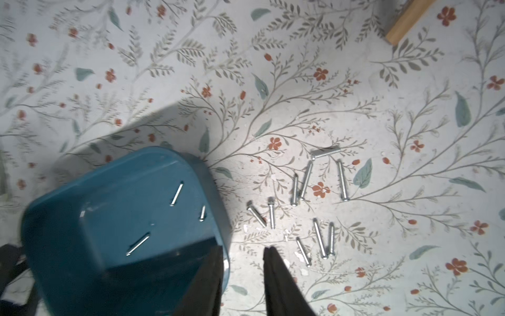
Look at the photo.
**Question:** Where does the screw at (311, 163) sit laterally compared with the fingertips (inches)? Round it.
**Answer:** right 3

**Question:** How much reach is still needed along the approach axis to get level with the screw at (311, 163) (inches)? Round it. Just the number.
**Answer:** 5

